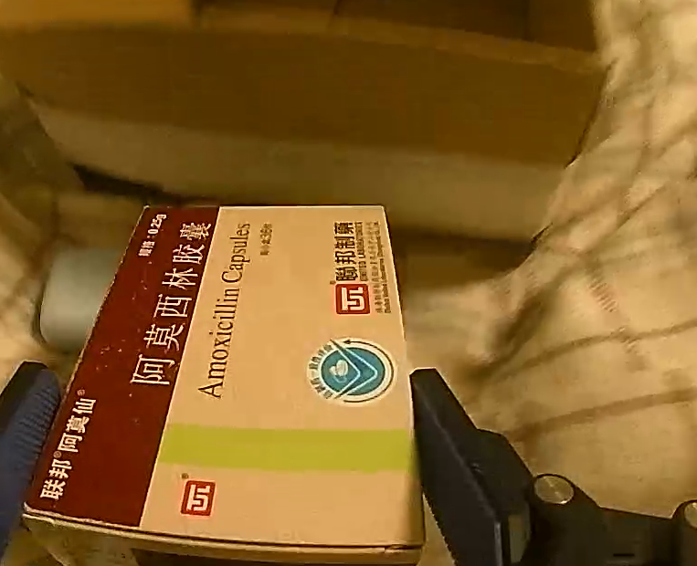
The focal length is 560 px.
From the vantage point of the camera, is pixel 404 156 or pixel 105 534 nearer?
pixel 105 534

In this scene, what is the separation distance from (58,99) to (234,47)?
82 millimetres

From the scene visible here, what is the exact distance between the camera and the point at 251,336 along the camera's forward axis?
0.399 ft

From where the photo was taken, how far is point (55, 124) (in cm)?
19.7

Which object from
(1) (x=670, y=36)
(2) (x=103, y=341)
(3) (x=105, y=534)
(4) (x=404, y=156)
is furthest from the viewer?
(1) (x=670, y=36)

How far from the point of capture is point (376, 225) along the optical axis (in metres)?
0.153

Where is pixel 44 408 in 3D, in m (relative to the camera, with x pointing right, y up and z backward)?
(-0.057, -0.026, -0.095)

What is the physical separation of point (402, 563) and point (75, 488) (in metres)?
0.059

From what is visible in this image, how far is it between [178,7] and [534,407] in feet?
0.933

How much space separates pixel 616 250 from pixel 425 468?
0.504ft

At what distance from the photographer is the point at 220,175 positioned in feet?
0.662

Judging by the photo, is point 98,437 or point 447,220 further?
point 447,220

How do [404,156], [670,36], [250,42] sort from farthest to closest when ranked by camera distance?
1. [670,36]
2. [404,156]
3. [250,42]

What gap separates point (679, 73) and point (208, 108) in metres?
0.237

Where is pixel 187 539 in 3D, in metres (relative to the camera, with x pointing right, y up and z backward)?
(-0.025, -0.044, -0.085)

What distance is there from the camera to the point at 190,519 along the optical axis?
8.7 cm

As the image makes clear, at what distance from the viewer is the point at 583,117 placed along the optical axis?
5.78 inches

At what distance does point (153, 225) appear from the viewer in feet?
0.495

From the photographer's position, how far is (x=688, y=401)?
132 millimetres

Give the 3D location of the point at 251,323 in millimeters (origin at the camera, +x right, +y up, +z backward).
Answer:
(-21, -9, -125)

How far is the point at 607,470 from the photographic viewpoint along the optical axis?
13.0 centimetres

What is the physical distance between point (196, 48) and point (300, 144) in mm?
46
